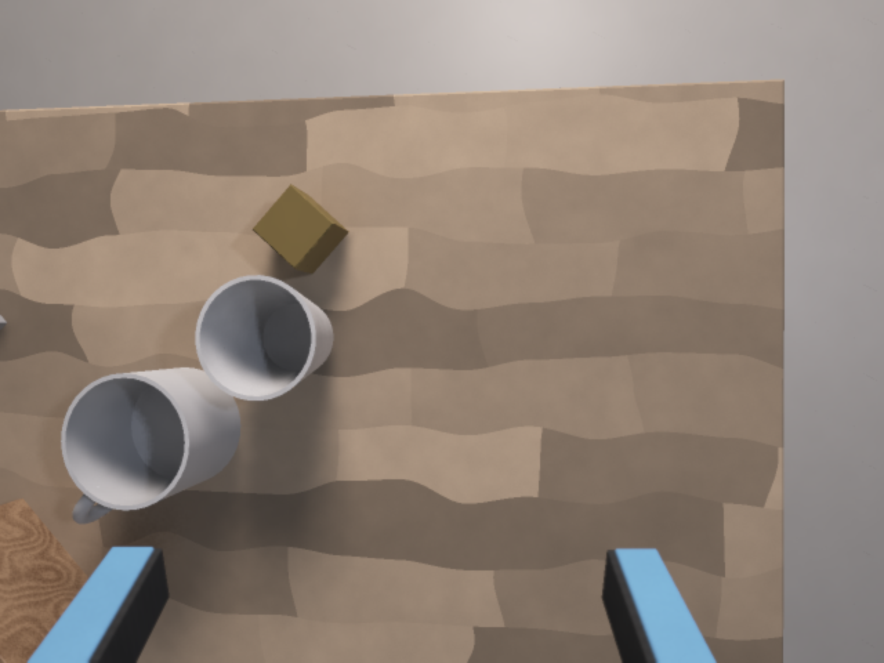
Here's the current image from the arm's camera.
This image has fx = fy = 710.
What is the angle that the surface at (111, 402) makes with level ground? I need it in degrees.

About 90 degrees.

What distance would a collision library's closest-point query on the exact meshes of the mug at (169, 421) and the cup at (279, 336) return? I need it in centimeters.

About 3 cm.

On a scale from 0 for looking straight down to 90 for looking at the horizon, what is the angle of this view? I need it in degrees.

About 7 degrees.

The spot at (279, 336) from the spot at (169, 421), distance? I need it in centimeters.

About 11 cm.

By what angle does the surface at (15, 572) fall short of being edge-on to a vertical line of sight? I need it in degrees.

About 0 degrees.

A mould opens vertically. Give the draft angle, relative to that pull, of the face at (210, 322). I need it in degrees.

About 9 degrees.

